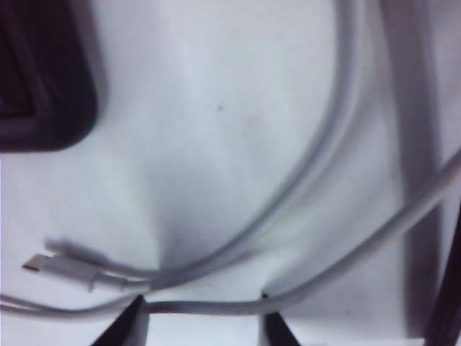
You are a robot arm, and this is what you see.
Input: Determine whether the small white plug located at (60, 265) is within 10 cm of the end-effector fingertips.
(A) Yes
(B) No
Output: A
